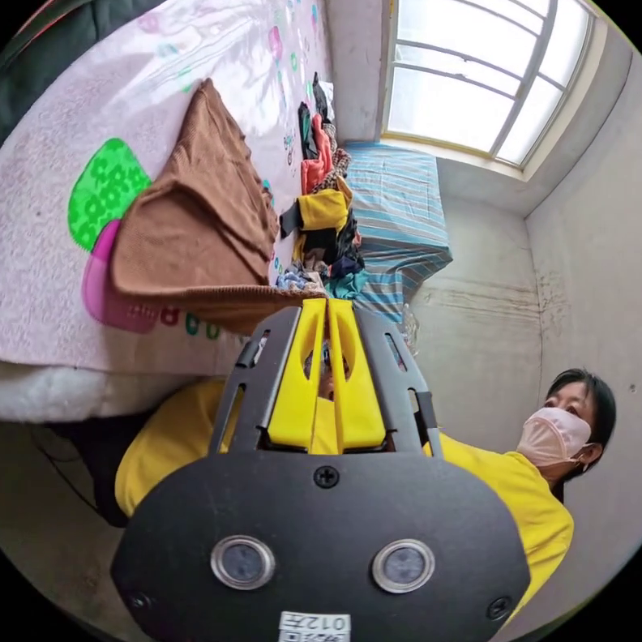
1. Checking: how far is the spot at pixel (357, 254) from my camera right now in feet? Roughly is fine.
5
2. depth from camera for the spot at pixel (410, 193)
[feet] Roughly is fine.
5
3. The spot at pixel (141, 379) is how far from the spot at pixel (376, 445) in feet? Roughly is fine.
1
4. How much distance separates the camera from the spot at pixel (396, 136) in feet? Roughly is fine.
5
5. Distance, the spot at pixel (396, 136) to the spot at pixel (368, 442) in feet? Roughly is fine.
8
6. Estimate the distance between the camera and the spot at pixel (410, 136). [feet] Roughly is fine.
5
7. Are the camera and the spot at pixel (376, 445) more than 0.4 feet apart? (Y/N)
N.
